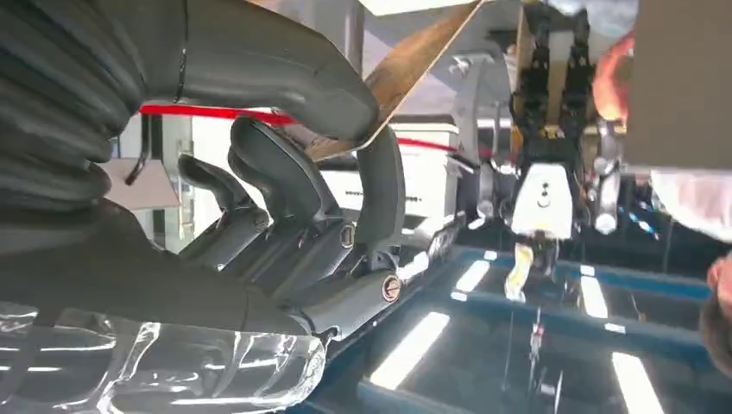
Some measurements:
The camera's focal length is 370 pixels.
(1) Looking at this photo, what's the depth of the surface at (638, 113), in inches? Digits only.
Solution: 9.1
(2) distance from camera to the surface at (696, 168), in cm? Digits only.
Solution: 21.3
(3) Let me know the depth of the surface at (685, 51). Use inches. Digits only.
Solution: 8.9
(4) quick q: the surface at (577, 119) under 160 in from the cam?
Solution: yes
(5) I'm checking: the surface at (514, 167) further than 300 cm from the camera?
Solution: no
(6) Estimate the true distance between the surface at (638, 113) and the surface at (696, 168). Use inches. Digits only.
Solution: 1.8
